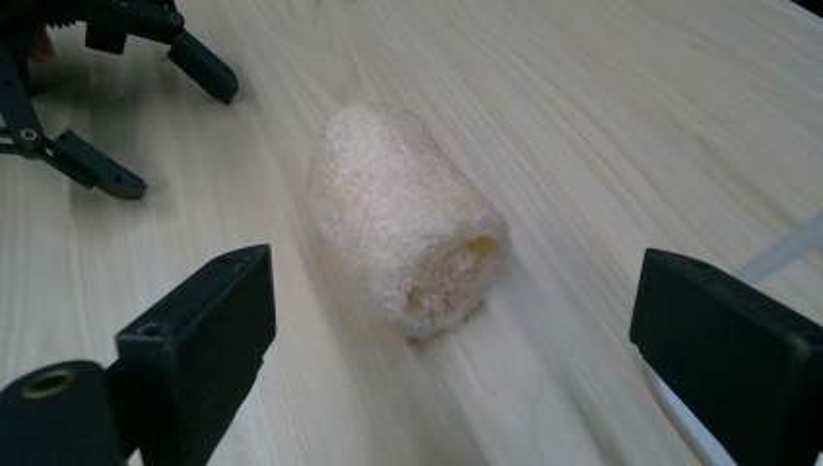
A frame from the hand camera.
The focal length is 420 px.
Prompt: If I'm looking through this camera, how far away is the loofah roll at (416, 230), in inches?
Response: 5.6 inches

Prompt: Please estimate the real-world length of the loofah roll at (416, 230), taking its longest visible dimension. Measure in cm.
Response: 9.7 centimeters

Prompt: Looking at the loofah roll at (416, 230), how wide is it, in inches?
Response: 2.3 inches

